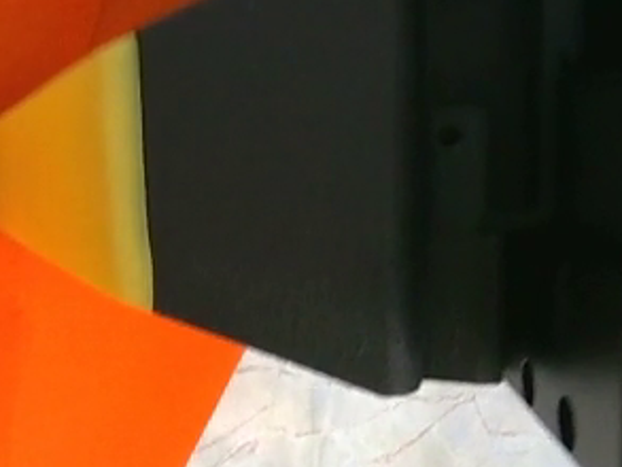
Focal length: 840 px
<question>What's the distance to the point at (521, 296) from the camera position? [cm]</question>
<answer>About 11.3 centimeters.</answer>
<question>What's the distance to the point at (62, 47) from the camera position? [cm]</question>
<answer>About 13.6 centimeters.</answer>
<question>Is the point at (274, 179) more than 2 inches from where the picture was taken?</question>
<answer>Yes.</answer>
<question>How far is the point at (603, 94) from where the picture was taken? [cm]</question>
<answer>About 9.5 centimeters.</answer>
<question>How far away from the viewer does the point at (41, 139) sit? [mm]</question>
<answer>About 111 millimeters.</answer>
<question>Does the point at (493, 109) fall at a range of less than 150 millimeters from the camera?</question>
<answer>Yes.</answer>
